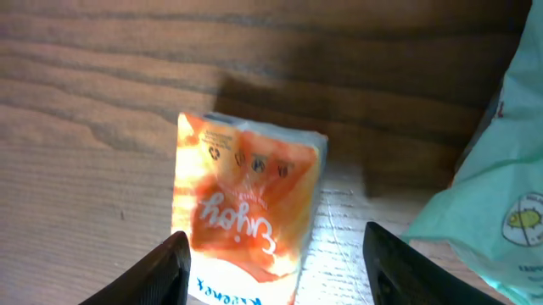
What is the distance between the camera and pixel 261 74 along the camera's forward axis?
114 mm

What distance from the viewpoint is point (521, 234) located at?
7.0 centimetres

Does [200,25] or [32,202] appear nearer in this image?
[200,25]

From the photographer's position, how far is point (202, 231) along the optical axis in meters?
0.099

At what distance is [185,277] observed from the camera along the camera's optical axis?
0.300 ft

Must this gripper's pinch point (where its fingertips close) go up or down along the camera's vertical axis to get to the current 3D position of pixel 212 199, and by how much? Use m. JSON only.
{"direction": "up", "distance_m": 0.018}

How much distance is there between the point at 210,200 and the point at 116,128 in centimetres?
7.5

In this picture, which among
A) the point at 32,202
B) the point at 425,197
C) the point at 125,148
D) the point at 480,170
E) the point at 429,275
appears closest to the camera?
the point at 429,275

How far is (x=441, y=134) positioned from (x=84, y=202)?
0.178m

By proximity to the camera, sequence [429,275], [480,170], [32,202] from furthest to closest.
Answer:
[32,202], [480,170], [429,275]

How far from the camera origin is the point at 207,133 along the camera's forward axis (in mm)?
94

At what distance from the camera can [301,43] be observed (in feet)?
0.353

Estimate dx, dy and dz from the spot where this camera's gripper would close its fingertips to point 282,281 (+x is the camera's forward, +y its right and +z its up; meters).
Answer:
(0.001, 0.005, -0.011)

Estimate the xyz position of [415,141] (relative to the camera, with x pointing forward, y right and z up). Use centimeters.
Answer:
(10.4, 5.5, 0.4)

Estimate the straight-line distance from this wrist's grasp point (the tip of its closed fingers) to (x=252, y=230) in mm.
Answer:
9

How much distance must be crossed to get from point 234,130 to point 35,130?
133 millimetres

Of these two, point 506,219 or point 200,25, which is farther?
point 200,25

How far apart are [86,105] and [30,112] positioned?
0.129 ft

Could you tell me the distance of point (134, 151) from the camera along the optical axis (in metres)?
0.137

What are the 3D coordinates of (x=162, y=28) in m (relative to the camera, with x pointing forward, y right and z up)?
(0.121, -0.047, 0.055)

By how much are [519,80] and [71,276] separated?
0.234 meters

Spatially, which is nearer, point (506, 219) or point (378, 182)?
point (506, 219)

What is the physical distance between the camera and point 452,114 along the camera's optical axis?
0.099 m

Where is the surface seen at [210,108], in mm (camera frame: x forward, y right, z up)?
(122, -26, 19)

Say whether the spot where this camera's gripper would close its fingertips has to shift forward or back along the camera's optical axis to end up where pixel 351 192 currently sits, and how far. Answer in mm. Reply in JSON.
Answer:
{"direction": "forward", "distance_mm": 19}

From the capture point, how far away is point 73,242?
0.160 metres

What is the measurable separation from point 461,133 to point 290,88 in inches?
2.58
